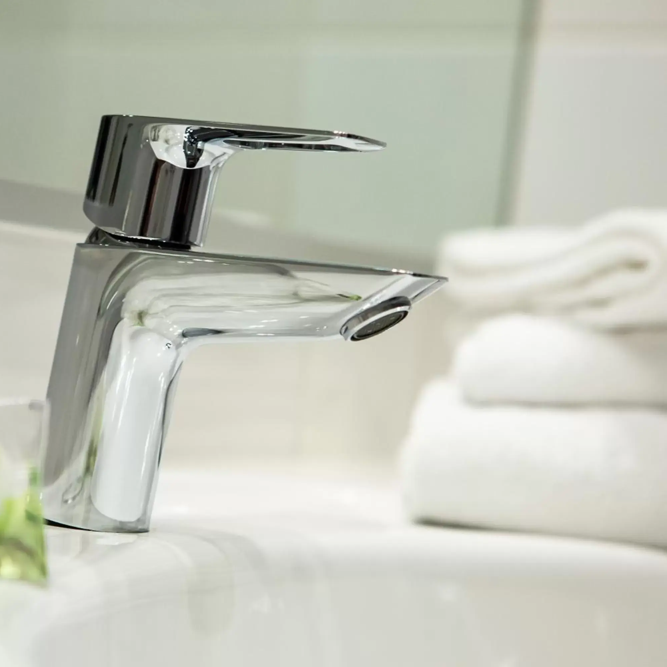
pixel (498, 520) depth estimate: 59 cm
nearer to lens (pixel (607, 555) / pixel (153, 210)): pixel (153, 210)
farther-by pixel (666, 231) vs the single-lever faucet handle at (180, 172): 14 cm
